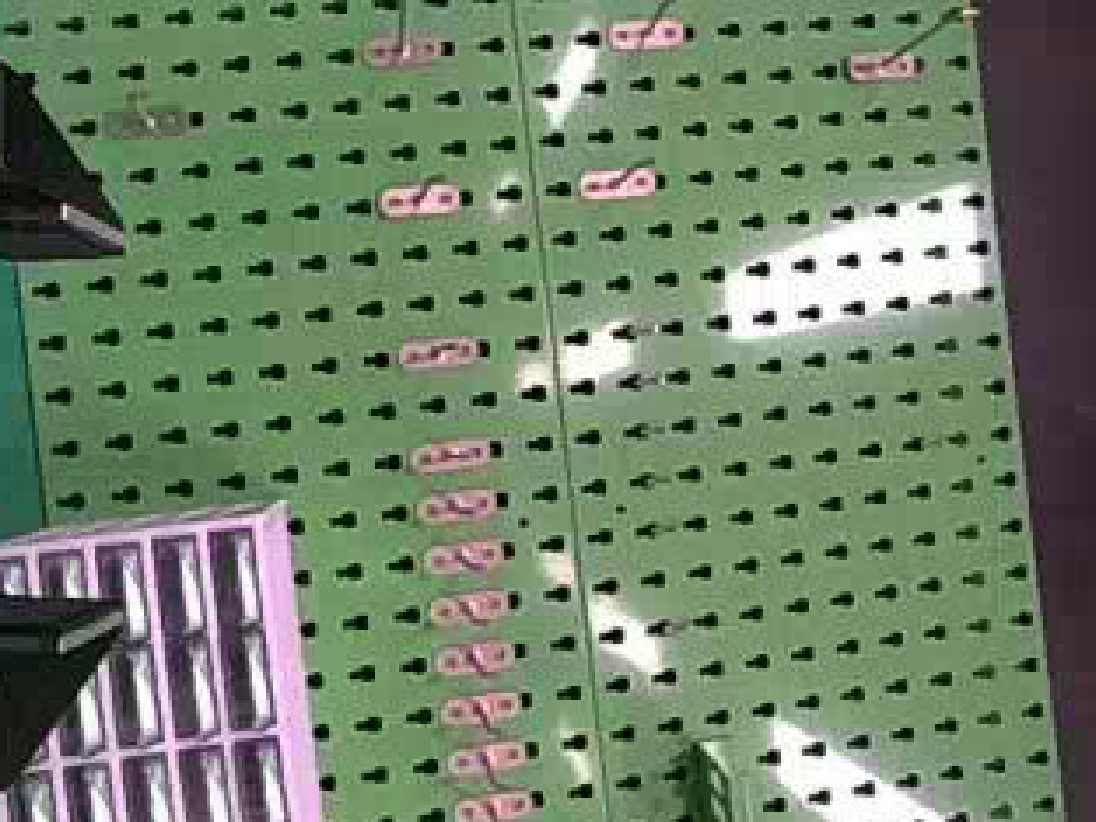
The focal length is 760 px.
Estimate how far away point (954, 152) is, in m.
0.792
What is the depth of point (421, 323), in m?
0.736
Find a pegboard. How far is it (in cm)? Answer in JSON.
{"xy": [730, 397], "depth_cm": 76.6}
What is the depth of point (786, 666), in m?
0.770
